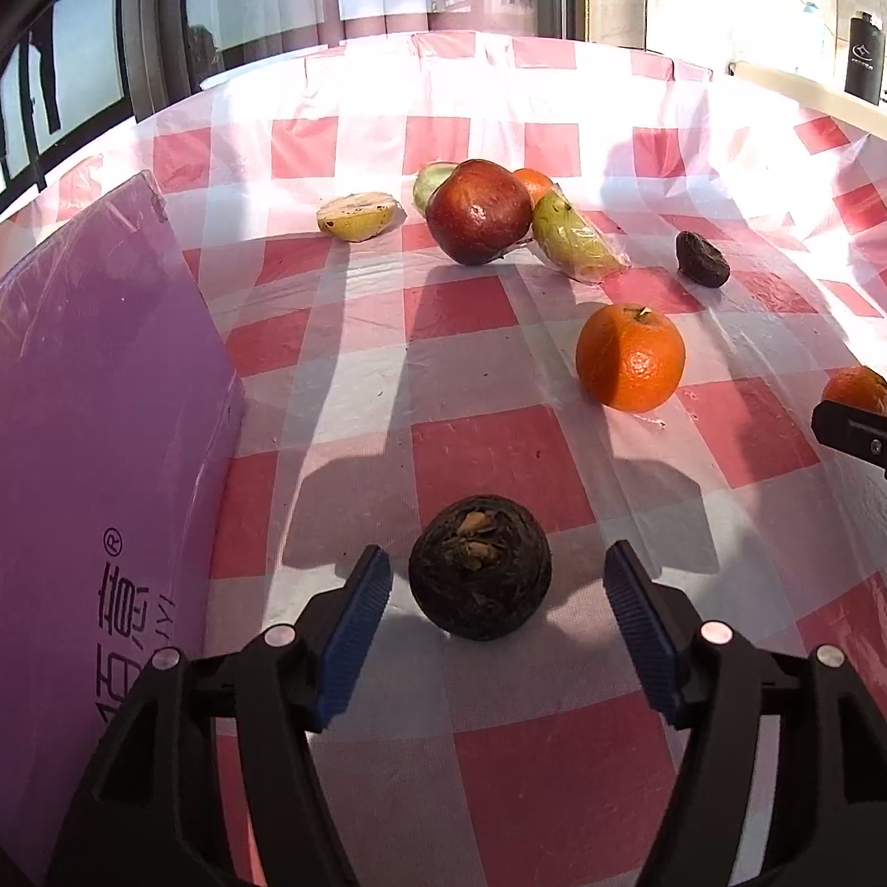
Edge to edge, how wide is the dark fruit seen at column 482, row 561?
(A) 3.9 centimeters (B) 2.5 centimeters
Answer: A
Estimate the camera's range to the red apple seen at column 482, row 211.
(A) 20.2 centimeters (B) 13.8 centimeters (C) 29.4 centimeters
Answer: A
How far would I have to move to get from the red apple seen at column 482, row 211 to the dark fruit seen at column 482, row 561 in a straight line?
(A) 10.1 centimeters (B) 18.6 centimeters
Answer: B
